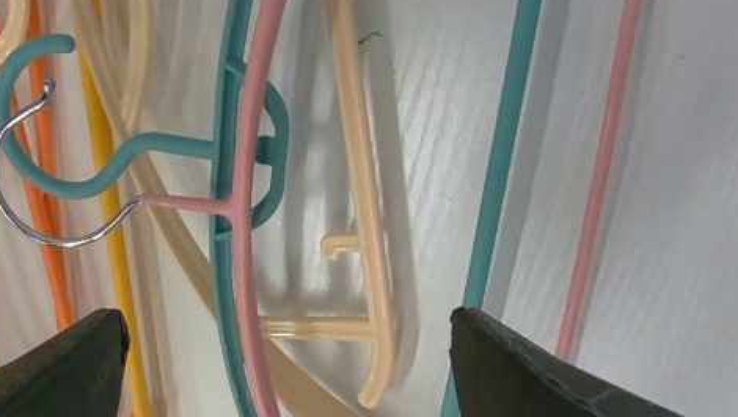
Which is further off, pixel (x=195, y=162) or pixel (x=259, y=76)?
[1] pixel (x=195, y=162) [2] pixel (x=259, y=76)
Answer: 1
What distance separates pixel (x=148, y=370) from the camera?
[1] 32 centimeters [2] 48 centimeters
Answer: 1
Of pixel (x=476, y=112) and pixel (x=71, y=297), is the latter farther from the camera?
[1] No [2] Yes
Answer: 2
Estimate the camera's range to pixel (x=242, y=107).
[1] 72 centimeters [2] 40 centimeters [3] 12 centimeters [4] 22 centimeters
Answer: 4
